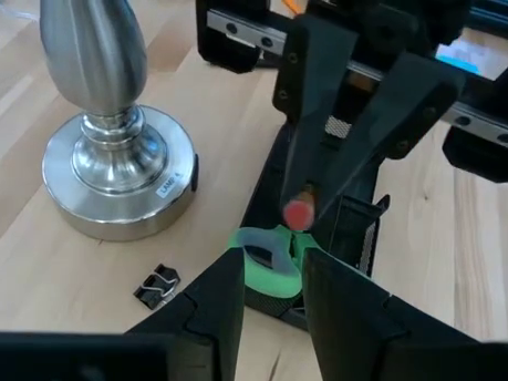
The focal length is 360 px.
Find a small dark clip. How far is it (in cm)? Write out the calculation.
Position in the image: (155, 292)
Edge pixels: (145, 303), (175, 271)
Size in the image = sqrt((175 - 145)^2 + (303 - 271)^2) = 44 px
Physical size ≈ 3.4 cm
Distance from the camera = focal length * physical size / size in the image = 360 * 3.4 / 44 = 27.8 cm
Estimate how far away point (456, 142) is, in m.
0.19
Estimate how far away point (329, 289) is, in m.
0.08
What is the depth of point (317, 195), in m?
0.14
